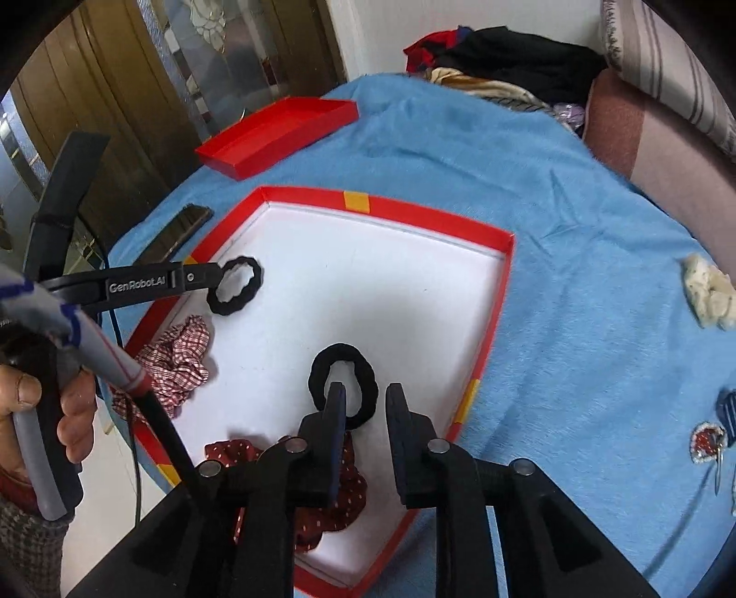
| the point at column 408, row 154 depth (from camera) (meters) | 0.30 |
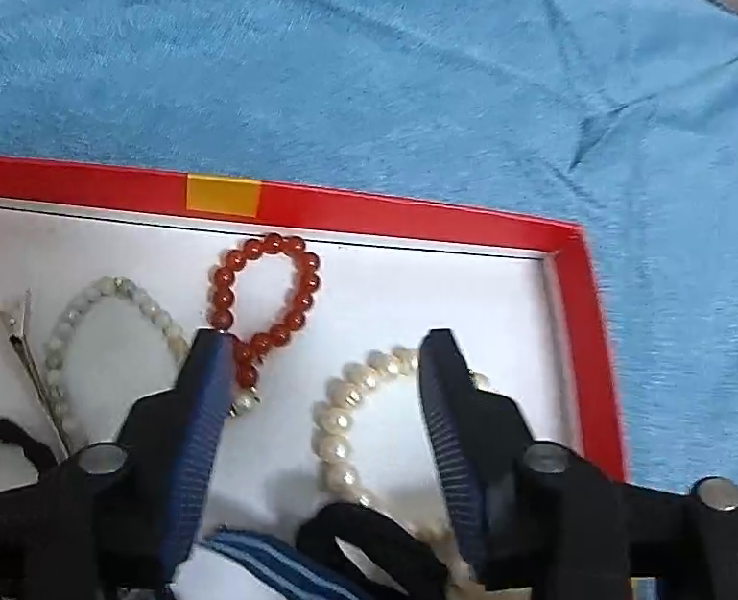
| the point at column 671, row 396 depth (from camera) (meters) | 0.24 |
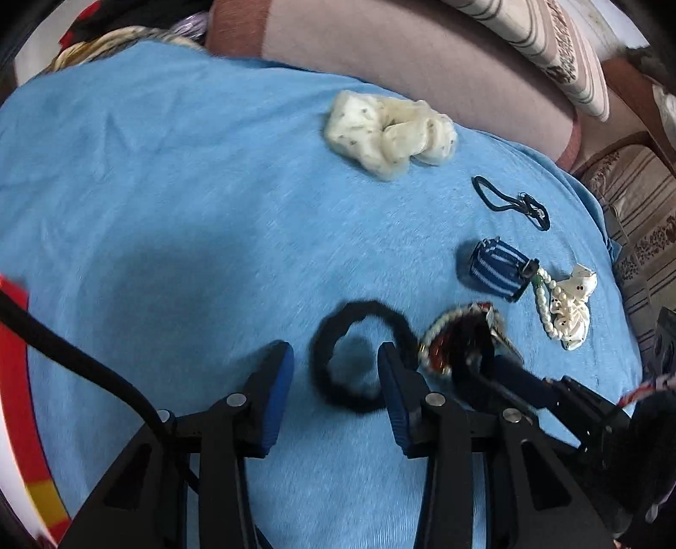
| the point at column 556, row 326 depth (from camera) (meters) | 0.19 |
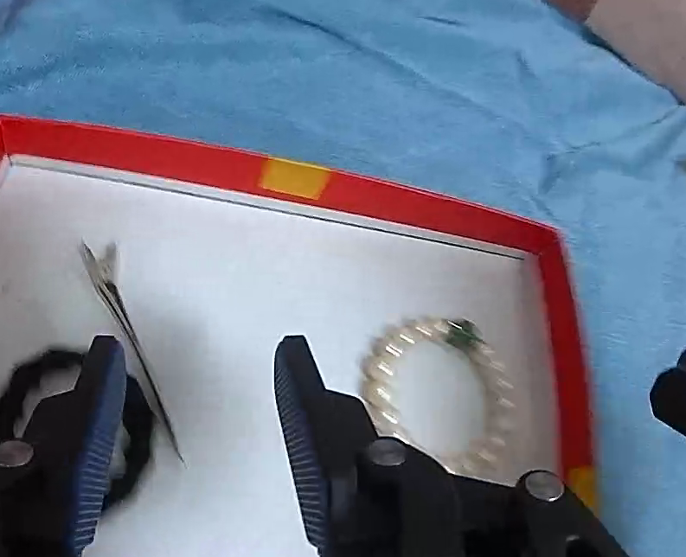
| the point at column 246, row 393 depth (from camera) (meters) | 0.19 |
